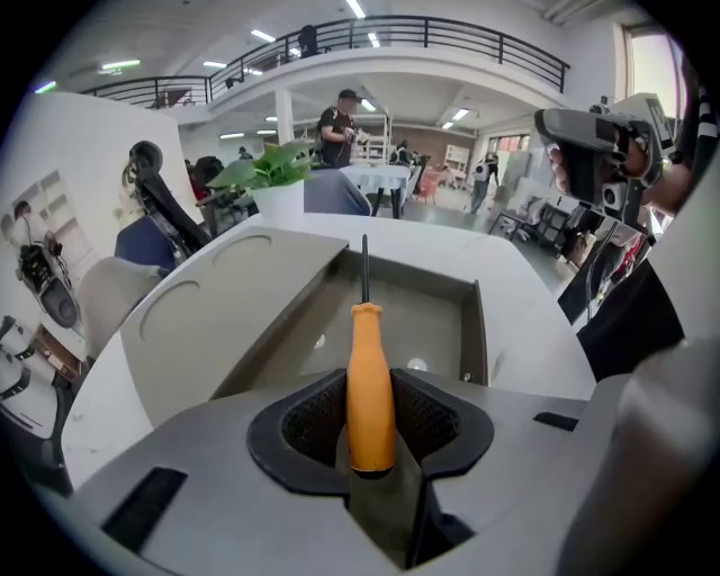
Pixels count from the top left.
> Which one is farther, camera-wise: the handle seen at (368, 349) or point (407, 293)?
I think point (407, 293).
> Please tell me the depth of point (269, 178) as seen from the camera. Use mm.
About 236 mm.
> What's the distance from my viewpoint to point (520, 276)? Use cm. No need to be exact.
It's 24 cm away.
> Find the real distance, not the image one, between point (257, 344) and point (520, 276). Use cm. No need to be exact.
Approximately 39 cm.
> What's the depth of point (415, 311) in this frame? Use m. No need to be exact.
Roughly 0.18 m from the viewpoint.
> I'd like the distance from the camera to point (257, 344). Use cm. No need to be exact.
Its depth is about 10 cm.
